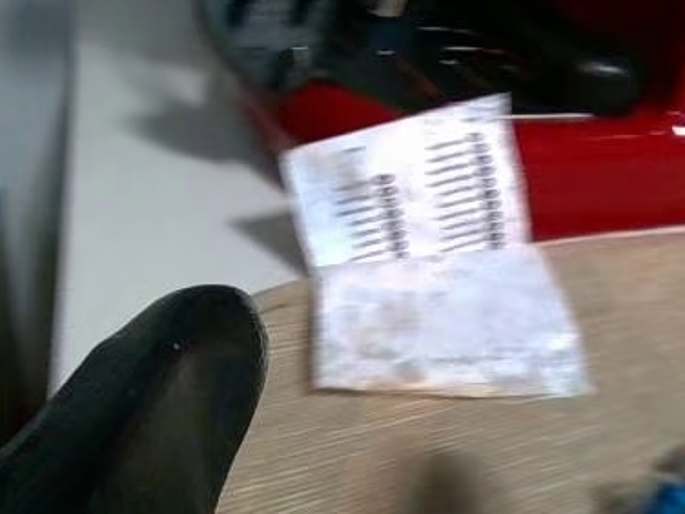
1. Which is the far one, pixel (x=48, y=101) or pixel (x=665, y=312)?
A. pixel (x=665, y=312)
B. pixel (x=48, y=101)
B.
2. Pixel (x=591, y=416) vs pixel (x=294, y=170), which is nearer the lens?
A. pixel (x=591, y=416)
B. pixel (x=294, y=170)
A.
3. Pixel (x=565, y=480) is how far from pixel (x=665, y=312)?
A. 13.6 cm
B. 8.5 cm
B.
4. Where along the depth axis is pixel (x=81, y=254), counting from the camera?
A. 24.3 cm
B. 12.6 cm
A.
5. So how far away from us is pixel (x=565, y=480) in this picture?
A. 16.9 cm
B. 11.0 cm
A.
6. what is distance of pixel (x=609, y=301) to the camera
A. 6.8 cm
B. 12.6 cm
C. 3.7 cm
D. 23.2 cm
D.
7. How far off is pixel (x=48, y=101) from pixel (x=294, y=170)?
A. 45.6 cm
B. 26.9 cm
C. 15.8 cm
D. 77.5 cm
B.
